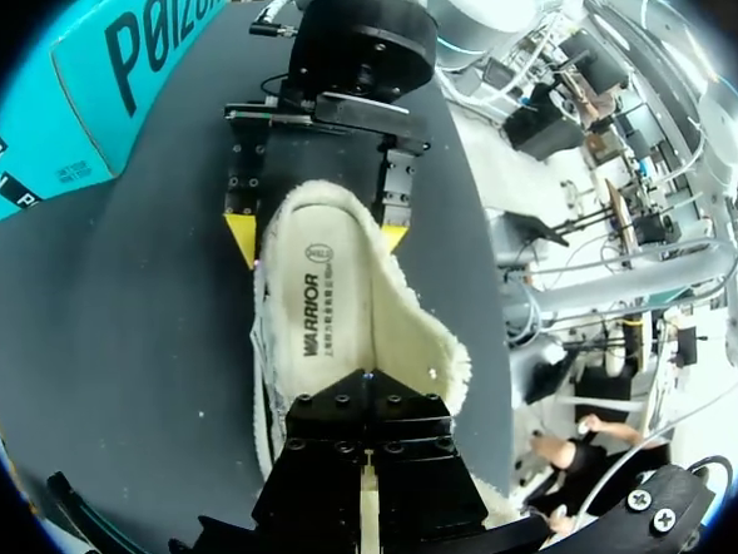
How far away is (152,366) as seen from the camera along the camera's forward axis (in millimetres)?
131

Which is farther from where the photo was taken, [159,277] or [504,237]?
[504,237]

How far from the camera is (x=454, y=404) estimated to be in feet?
0.324

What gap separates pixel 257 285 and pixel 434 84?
15.54 inches

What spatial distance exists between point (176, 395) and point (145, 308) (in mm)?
64

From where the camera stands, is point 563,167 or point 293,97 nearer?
point 293,97

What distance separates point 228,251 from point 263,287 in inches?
2.15

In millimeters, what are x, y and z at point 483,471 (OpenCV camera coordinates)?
(130, 221, 220)

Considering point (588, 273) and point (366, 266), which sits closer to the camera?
point (366, 266)

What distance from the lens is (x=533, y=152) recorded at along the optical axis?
171.8 centimetres

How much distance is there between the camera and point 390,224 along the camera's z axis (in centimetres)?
17.8

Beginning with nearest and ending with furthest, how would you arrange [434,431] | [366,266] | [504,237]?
[434,431] → [366,266] → [504,237]

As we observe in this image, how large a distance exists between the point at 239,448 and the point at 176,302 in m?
0.112

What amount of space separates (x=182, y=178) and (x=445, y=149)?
0.284m

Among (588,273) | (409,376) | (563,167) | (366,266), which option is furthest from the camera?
(563,167)

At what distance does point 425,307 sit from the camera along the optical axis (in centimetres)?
22.6

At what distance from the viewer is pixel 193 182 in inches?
6.54

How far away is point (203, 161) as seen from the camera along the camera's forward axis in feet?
0.563

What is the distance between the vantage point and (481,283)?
10.36 inches

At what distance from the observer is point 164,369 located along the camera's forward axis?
0.135m

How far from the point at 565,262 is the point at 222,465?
2393 mm

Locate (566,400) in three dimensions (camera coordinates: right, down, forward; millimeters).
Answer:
(1362, 845, 1294)

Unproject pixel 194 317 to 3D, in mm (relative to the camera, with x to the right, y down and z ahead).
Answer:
(-119, 28, 152)
